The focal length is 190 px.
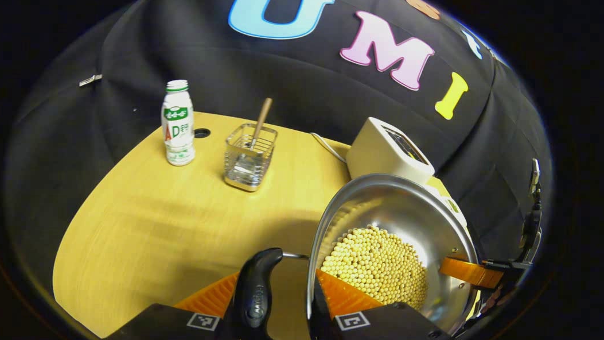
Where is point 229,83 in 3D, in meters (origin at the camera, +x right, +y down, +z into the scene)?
(-0.226, -0.332, 0.520)

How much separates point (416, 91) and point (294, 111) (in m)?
0.528

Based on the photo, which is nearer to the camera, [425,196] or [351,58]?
[425,196]

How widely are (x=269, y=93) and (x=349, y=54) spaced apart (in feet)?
1.072

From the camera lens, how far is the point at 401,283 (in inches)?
6.57

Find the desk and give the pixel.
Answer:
(152, 230)

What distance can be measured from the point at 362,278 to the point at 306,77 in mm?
628

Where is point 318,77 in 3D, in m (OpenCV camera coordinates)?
(0.063, -0.360, 0.561)

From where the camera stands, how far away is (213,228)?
221mm

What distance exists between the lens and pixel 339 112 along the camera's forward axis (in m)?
0.658

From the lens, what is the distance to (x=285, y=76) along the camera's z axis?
543 millimetres

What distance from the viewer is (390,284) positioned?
165mm

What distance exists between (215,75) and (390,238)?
0.666 meters

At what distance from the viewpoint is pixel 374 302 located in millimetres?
73

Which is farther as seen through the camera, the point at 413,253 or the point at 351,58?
the point at 351,58

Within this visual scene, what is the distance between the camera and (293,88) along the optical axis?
576mm

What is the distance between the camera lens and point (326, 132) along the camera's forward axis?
0.708 meters

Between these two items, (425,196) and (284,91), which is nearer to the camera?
(425,196)
